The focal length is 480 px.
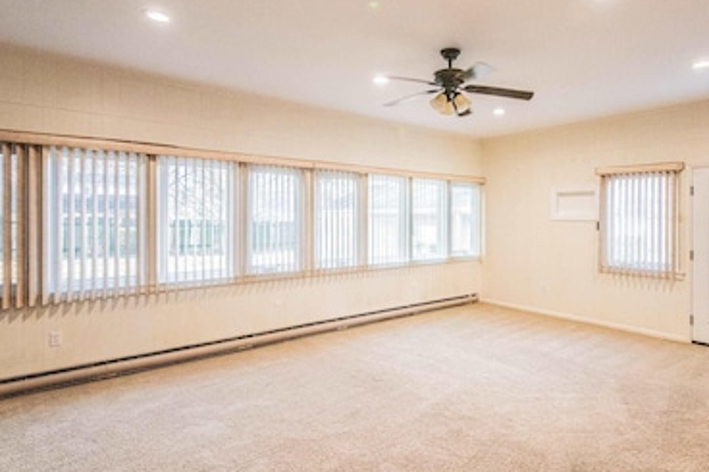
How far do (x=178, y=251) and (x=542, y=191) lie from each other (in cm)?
466

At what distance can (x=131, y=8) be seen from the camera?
3.17 metres

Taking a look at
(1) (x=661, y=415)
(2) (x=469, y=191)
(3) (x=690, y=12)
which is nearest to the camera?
(3) (x=690, y=12)

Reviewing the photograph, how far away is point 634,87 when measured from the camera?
14.0 feet

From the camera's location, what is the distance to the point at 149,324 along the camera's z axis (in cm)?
488

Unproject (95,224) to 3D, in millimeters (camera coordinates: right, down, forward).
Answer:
(-2167, -134, 4556)

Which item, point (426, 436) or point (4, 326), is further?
point (4, 326)

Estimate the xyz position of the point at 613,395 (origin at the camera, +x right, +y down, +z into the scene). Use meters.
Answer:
(2.06, 1.25, 3.62)

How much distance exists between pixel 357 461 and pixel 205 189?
3172 millimetres

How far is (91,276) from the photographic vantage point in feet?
14.9

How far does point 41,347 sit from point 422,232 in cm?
440

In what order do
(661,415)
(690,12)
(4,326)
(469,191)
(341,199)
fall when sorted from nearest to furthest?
(690,12) → (661,415) → (4,326) → (341,199) → (469,191)

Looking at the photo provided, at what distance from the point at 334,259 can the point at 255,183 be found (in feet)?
4.39

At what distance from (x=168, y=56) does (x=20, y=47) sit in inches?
40.5

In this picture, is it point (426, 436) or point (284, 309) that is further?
point (284, 309)

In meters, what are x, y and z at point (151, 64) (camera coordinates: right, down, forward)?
(-1.70, -1.50, 4.35)

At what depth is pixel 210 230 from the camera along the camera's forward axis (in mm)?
5157

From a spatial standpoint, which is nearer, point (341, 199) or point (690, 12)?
point (690, 12)

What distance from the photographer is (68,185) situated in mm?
4428

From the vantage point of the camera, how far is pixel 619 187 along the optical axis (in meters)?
5.52

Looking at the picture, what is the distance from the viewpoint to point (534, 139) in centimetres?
655

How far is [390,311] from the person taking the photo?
658 centimetres

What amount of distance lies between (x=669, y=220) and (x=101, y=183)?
5.80m
